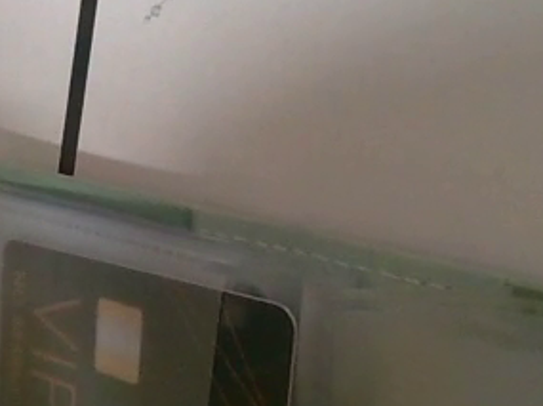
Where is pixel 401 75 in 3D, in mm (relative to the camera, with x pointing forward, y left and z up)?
(94, -15, 15)

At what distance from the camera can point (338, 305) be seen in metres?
0.098

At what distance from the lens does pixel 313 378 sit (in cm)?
10.0

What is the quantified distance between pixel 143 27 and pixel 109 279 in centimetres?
3.9

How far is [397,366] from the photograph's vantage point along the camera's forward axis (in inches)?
3.75

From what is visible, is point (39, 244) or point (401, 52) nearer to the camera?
point (401, 52)

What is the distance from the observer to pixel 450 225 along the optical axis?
0.091 meters

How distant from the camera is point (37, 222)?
122 millimetres

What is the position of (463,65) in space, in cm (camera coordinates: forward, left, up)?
(9.0, -2.2, 1.6)

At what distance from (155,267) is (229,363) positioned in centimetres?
1.8

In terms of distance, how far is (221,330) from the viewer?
0.342 feet

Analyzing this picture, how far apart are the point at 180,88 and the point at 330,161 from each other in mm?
27

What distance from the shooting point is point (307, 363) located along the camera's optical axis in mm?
100

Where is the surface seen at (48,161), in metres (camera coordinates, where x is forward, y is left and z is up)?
(0.128, 0.039, 0.007)

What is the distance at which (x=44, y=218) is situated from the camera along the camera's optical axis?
0.121m

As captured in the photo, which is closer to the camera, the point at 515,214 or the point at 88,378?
the point at 515,214

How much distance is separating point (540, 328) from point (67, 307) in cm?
6.9

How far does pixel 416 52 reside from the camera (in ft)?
0.305

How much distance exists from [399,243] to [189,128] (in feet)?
0.117

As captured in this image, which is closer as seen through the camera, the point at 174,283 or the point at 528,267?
the point at 528,267
